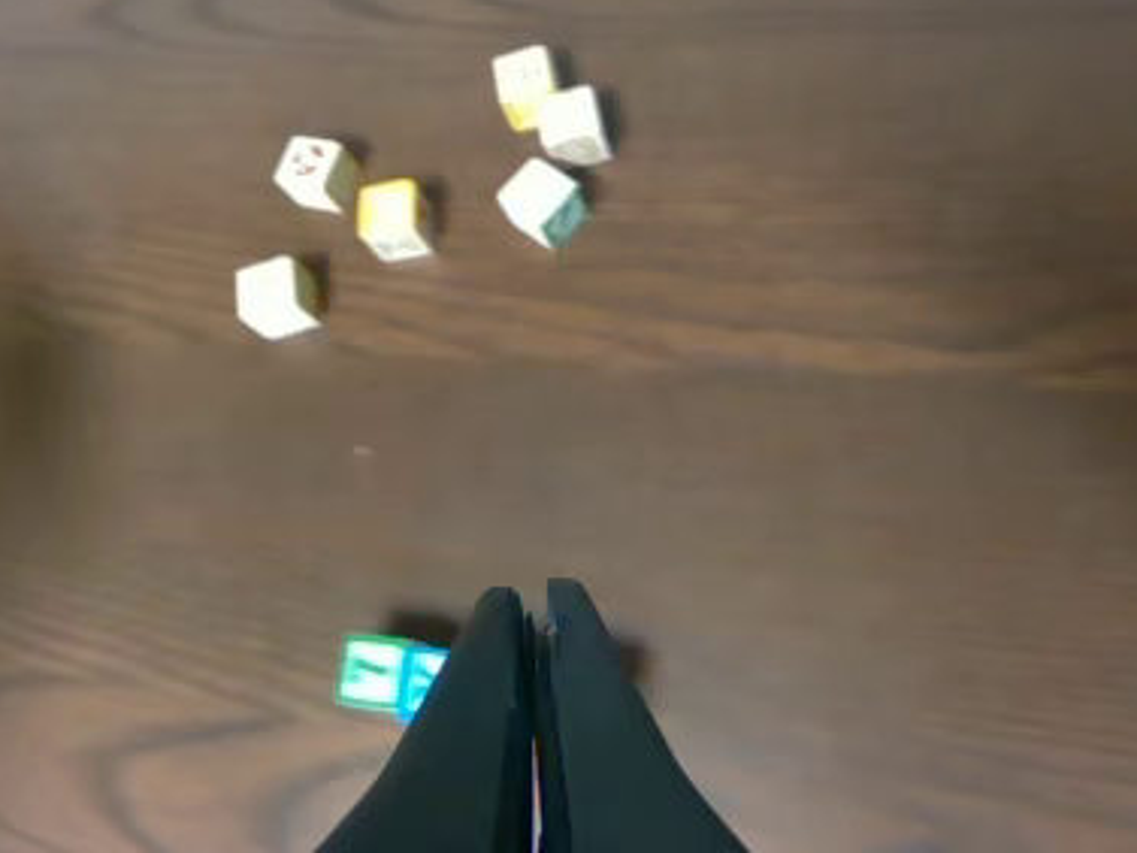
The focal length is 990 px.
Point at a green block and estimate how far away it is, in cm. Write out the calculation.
Location: (373, 654)
Edges: (365, 710), (379, 636)
Apparent size = √((379 − 365)² + (710 − 636)²) = 75 px
Physical size ≈ 3.1 cm
Distance = focal length × physical size / apparent size = 990 × 3.1 / 75 = 40.9 cm
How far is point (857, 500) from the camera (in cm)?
41.7
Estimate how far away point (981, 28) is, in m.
0.488
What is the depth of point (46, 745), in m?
0.487
